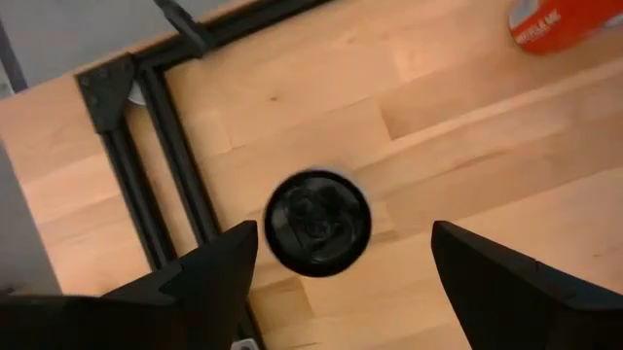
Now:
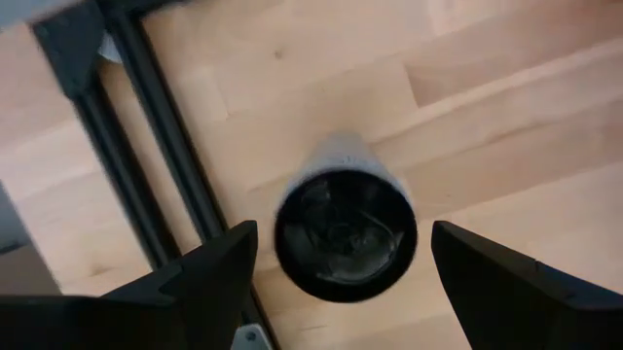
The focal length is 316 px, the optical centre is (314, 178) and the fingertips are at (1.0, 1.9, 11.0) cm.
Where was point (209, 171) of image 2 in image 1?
[213, 196]
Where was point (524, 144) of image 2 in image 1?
[485, 169]
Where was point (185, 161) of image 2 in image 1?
[193, 187]
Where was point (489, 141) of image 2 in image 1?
[455, 167]
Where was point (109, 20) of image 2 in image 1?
[139, 73]
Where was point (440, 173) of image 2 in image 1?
[414, 197]
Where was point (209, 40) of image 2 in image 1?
[219, 88]
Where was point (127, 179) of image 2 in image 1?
[141, 202]
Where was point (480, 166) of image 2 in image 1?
[448, 189]
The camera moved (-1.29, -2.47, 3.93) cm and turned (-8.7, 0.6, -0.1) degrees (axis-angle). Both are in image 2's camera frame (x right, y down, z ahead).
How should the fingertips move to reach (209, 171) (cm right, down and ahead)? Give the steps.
Same point in image 1: (213, 196)
Lens distortion: small
With the camera's turn undone = (213, 196) rotated by (8.7, -0.6, 0.1) degrees = (209, 148)
Disparity in y = 148 - 171 = -23 px
Pixels from centre = 148 - 178 = -30 px
Depth = (focal length * move down - pixels from centre * move ahead) / disparity = (316 * (-2.47) - (-30) * 3.93) / (-23) = (-780.52 - (-117.9)) / (-23) = -662.62 / (-23) = 28.8 cm
Right of the camera = (x - centre x) * depth / focal length = (209 - 314) * 28.8 / 316 = -9.6 cm
Down from the camera = (y - centre y) * depth / focal length = (171 - 178) * 28.8 / 316 = -0.6 cm
Offset = (right, down, depth) - fingertips = (-9.6, -0.6, 28.8) - (1.0, 1.9, 11.0) = (-10.6, -2.5, 17.8) cm
Between the fingers? no
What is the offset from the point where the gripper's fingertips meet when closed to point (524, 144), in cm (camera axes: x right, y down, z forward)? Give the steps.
Same point in image 1: (485, 169)
Lens distortion: small
With the camera's turn undone = (485, 169) rotated by (8.7, -0.6, 0.1) degrees = (483, 121)
Disparity in x = 483 - 524 = -41 px
Pixels from centre = 483 - 314 = 169 px
Depth = (focal length * move right - pixels from centre * move ahead) / disparity = (316 * (-1.29) - 169 * 3.93) / (-41) = (-407.64 - 664.17) / (-41) = -1071.81 / (-41) = 26.1 cm
Right of the camera: about 17.5 cm
Down from the camera: about -2.8 cm
Offset = (right, down, depth) - fingertips = (17.5, -2.8, 26.1) - (1.0, 1.9, 11.0) = (16.5, -4.7, 15.1) cm
Between the fingers? no
